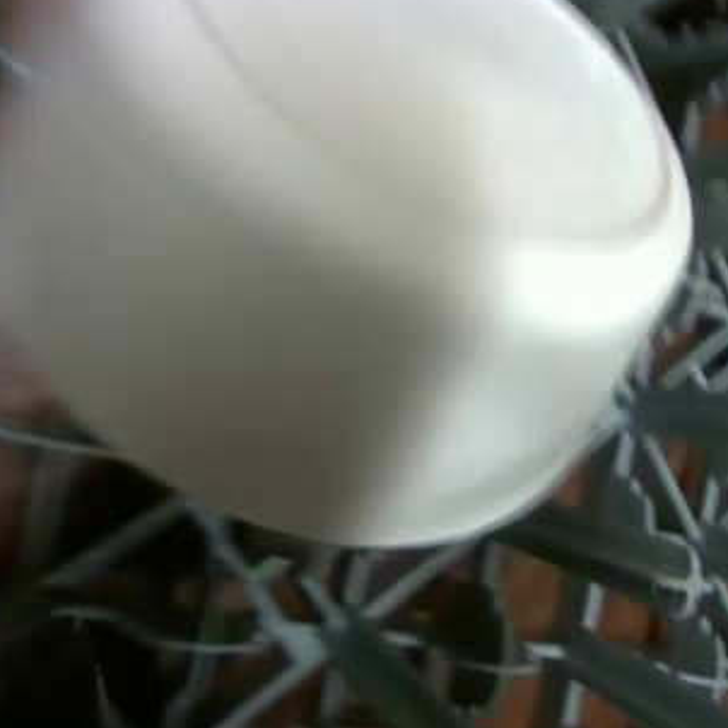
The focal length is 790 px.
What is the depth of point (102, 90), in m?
0.09
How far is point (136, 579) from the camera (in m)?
0.18
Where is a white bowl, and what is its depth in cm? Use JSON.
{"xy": [333, 198], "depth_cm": 8.7}
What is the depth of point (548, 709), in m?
0.23
